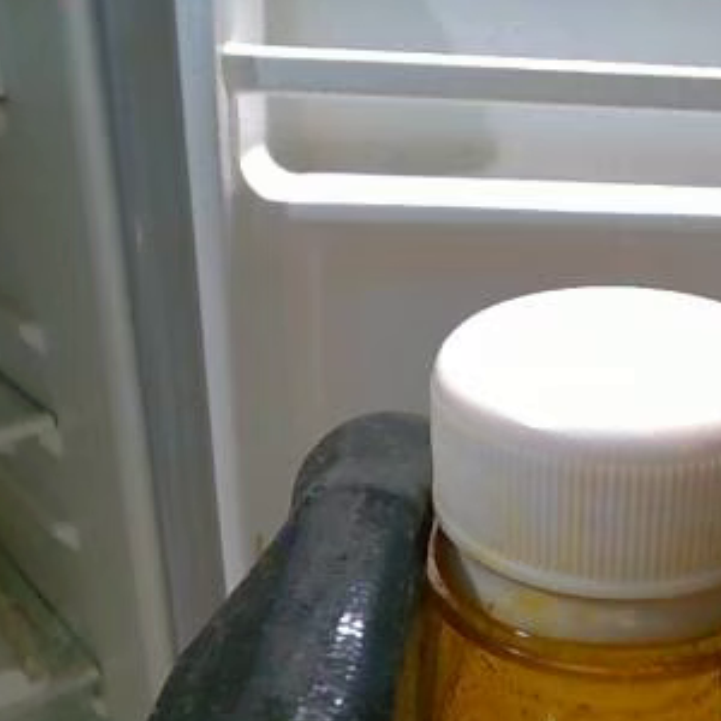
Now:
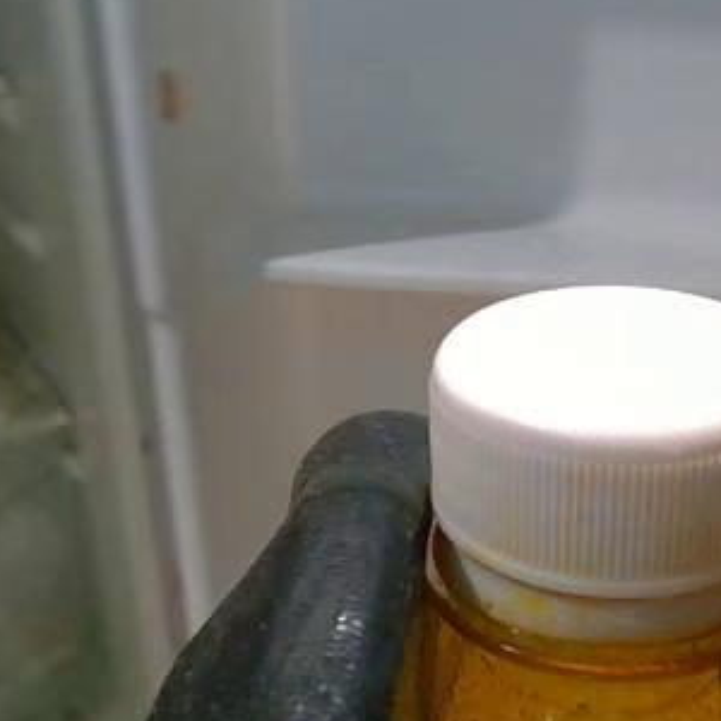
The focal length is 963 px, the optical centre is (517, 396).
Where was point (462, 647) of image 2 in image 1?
on the gripper
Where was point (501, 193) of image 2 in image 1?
hidden
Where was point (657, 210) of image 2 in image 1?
hidden
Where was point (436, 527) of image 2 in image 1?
on the gripper
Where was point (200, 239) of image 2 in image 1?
hidden
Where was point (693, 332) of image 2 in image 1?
on the gripper
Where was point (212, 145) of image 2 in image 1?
hidden
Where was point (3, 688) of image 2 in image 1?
out of view
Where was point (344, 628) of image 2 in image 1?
on the gripper
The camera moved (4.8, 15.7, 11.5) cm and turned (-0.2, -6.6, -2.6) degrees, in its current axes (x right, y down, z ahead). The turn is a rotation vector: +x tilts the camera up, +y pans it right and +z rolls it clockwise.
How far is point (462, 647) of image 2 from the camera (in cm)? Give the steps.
Match in image 1: it moves with the camera, so can't triangulate
Depth ≈ 7.0 cm
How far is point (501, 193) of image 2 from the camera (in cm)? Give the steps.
Match in image 1: hidden, so can't triangulate
Depth ≈ 37.9 cm
